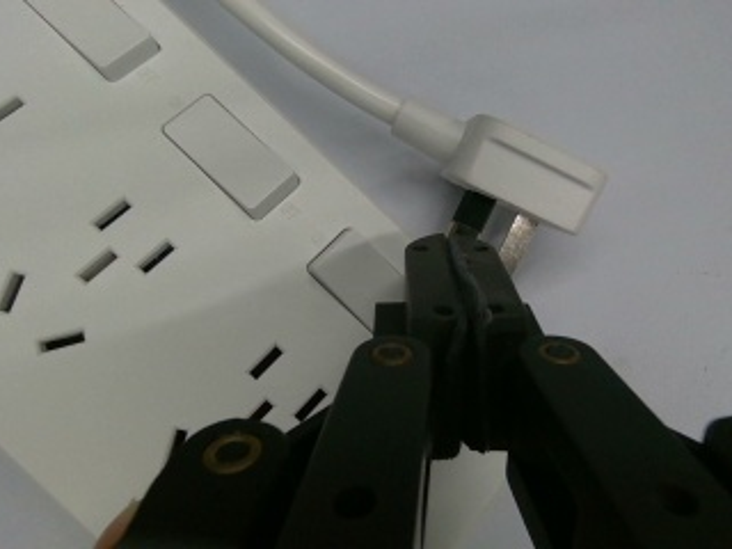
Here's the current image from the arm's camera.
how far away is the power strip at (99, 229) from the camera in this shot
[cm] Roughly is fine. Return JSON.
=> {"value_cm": 11}
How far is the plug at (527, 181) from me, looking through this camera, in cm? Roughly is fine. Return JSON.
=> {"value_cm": 11}
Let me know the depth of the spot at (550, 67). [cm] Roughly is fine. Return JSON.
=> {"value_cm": 16}
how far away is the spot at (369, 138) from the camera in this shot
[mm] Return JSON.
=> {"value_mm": 146}
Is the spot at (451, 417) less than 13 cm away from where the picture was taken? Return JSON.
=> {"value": true}
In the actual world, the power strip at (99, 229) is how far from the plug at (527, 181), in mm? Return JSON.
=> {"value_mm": 94}
